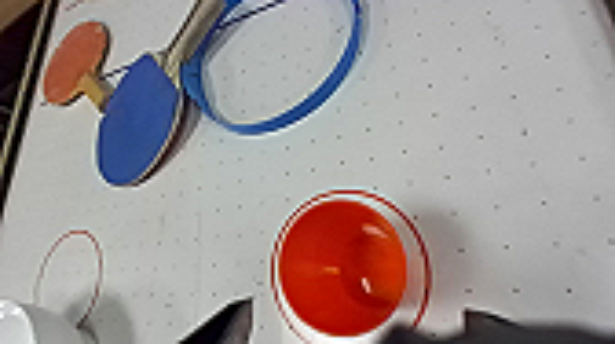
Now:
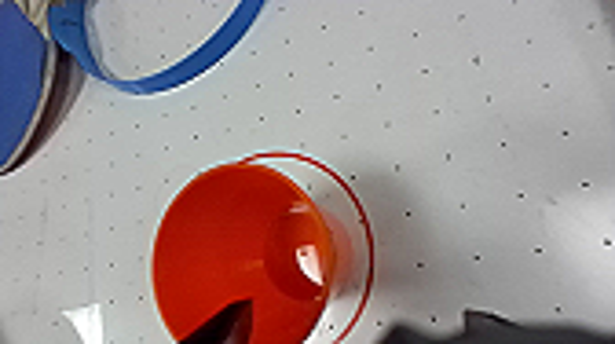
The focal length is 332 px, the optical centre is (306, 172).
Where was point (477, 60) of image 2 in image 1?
[525, 132]
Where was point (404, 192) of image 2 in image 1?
[458, 232]
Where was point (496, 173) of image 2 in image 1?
[535, 225]
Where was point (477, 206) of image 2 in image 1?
[519, 249]
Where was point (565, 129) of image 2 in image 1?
[597, 196]
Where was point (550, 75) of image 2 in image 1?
[586, 150]
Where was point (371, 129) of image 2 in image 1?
[433, 180]
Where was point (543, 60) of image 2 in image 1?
[581, 137]
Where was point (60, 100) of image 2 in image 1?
[180, 133]
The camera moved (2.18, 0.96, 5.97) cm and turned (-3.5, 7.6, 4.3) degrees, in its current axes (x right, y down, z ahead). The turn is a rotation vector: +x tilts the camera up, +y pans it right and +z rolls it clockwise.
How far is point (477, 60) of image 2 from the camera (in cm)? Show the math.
Same point in image 1: (525, 132)
Lens distortion: small
With the camera's turn undone = (525, 132) rotated by (3.5, -7.6, -4.3) degrees = (464, 101)
Disparity in y = 101 − 60 = 41 px
Pixels from centre = 101 − 172 = -71 px
Depth = (focal length × move down − pixels from centre × move ahead) ÷ disparity = (332 × 0.96 − (-71) × 5.97) ÷ 41 = (318.72 − (-423.87)) ÷ 41 = 742.59 ÷ 41 = 18.1 cm
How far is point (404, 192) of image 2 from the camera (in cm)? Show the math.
Same point in image 1: (458, 232)
Lens distortion: small
With the camera's turn undone = (458, 232) rotated by (3.5, -7.6, -4.3) degrees = (410, 200)
Disparity in y = 200 − 192 = 8 px, too small to triangulate
Depth ≈ 17.7 cm
